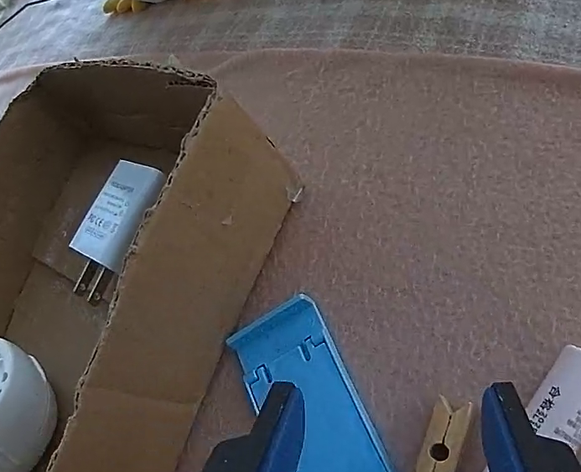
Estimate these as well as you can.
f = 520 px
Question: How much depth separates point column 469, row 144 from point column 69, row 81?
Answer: Approx. 0.054 m

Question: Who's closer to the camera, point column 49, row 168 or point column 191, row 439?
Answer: Point column 191, row 439

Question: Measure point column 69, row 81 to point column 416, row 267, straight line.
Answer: Approx. 0.193 m

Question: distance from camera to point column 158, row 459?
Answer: Approx. 0.172 m

